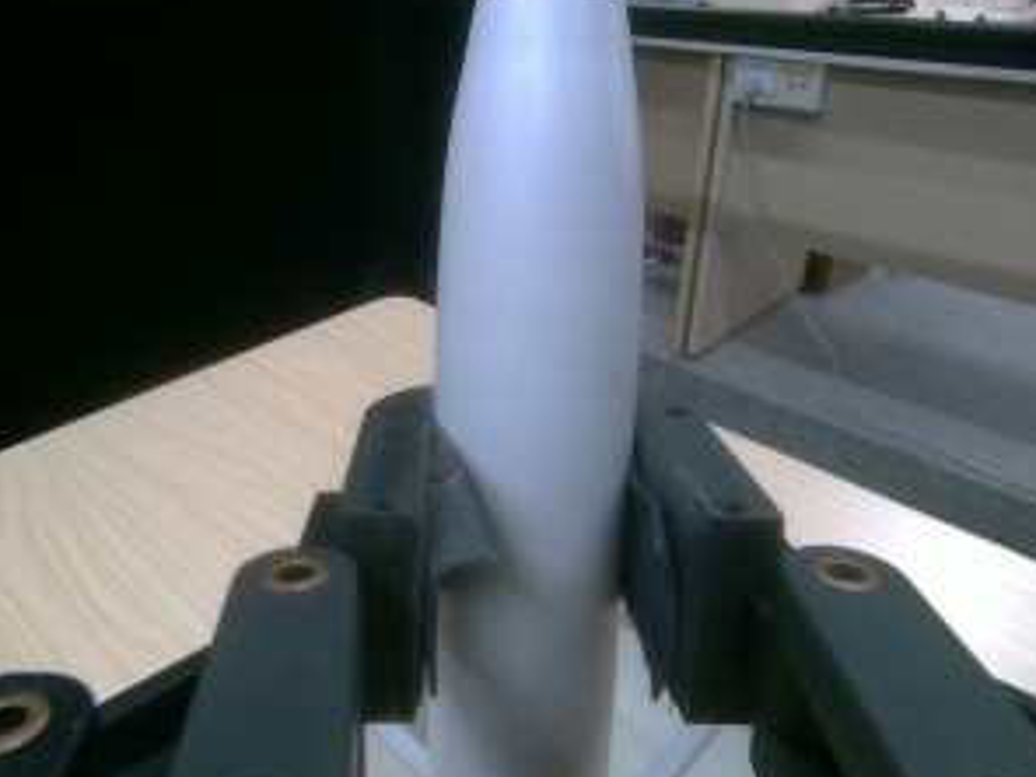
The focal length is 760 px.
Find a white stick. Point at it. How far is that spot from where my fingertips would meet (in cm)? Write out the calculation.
Where the fingertips would meet: pixel (513, 443), depth ≈ 11.2 cm
White stick: pixel (540, 232), depth ≈ 8.2 cm
Forward = object depth - fingertip depth = 8.2 - 11.2 = -3.0 cm
Right of the fingertips ≈ 0.1 cm
Down from the fingertips ≈ -2.4 cm
Total distance = √(forward² + right² + down²) = √((-3.0)² + 0.1² + (-2.4)²) = 3.8 cm
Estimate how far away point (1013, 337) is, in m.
2.081
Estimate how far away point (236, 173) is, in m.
0.787
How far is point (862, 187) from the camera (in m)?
1.541
